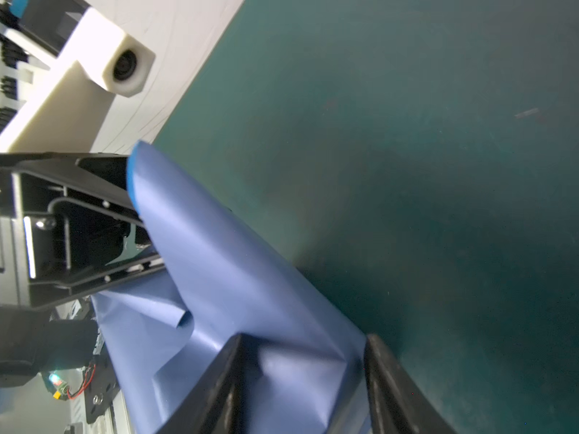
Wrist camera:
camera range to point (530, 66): 18.5 cm
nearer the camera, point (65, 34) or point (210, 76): Point (65, 34)
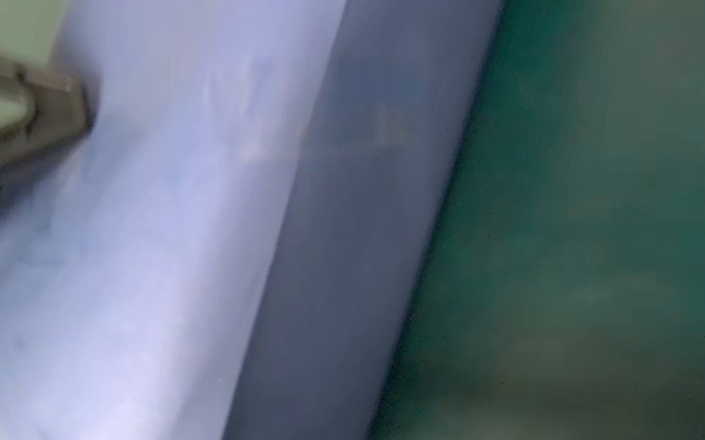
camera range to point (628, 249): 12.1 cm
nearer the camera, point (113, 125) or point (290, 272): Point (290, 272)
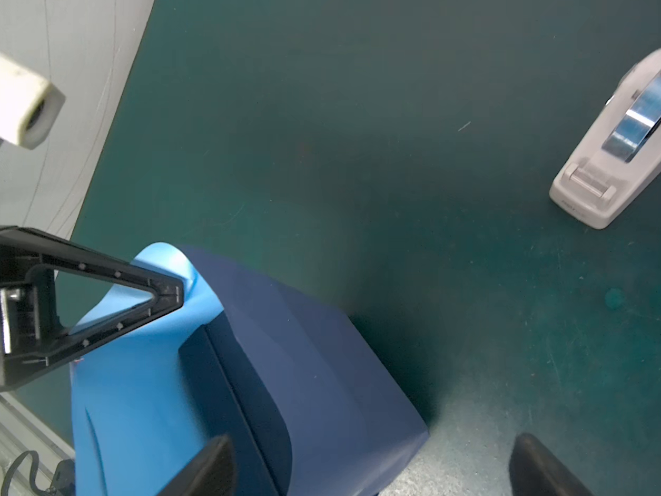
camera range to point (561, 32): 31.4 cm
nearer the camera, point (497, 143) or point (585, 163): Point (585, 163)
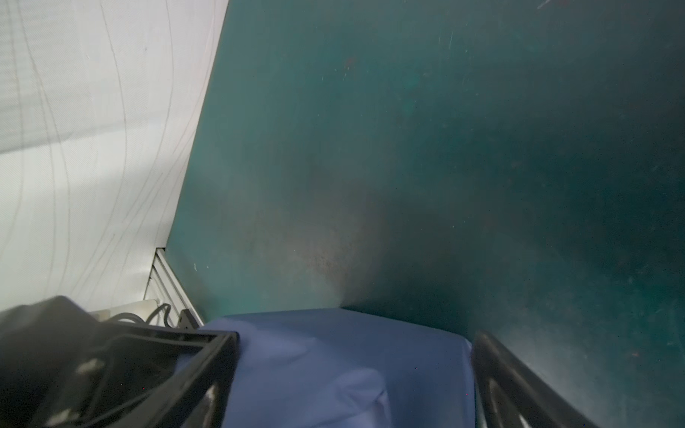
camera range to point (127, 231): 57.2 cm
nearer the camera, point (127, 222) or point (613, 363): Point (613, 363)
